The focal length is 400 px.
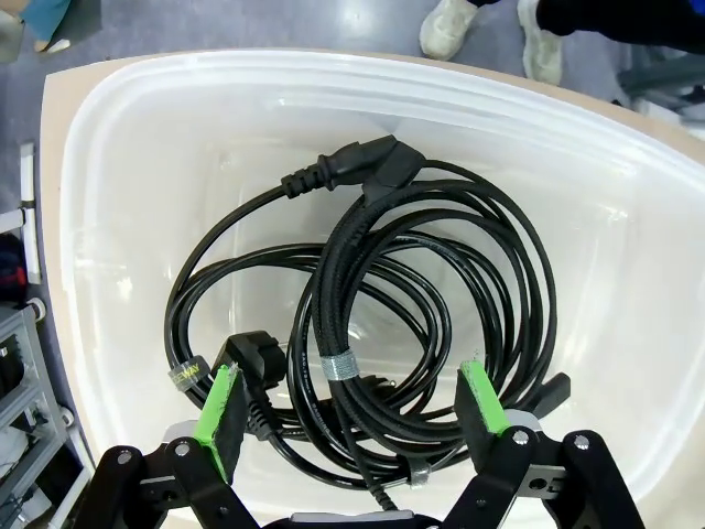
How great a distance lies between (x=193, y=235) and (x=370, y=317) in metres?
0.121

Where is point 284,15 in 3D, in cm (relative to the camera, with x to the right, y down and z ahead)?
(-18.1, -70.2, 93.0)

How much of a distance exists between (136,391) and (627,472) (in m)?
0.301

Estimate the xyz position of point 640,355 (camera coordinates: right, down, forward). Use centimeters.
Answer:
(19.4, 5.6, 21.3)

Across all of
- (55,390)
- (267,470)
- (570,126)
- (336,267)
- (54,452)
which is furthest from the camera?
(55,390)

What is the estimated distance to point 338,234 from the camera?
17.9 cm

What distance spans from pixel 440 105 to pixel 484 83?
0.021 m

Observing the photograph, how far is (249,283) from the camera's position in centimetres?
24.4

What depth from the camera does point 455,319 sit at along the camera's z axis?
253 millimetres

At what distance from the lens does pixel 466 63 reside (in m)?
0.984

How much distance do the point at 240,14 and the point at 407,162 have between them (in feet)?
3.453

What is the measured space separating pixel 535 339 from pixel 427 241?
0.087m

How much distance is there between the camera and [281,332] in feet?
0.831

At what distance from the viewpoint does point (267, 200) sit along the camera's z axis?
0.204 meters

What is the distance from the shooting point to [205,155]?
21.2 cm

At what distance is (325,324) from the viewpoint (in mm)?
175

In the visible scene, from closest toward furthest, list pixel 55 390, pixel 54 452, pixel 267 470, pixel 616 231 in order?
pixel 616 231
pixel 267 470
pixel 54 452
pixel 55 390

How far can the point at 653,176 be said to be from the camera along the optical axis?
150mm

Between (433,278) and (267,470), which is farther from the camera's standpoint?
(267,470)

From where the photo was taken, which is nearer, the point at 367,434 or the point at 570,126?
the point at 570,126

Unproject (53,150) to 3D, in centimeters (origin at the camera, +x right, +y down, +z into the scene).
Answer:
(-22.0, -9.0, 22.7)

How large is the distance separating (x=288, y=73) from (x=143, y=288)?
5.28 inches
